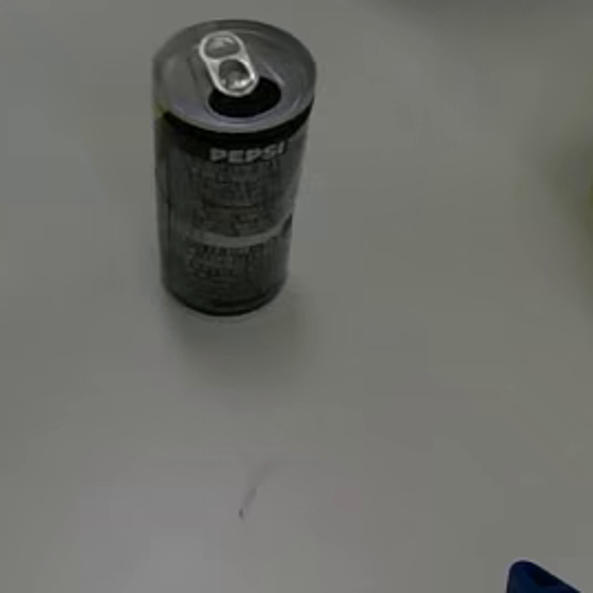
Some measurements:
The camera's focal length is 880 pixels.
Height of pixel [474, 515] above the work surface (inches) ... 0.0
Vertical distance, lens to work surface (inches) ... 11.0
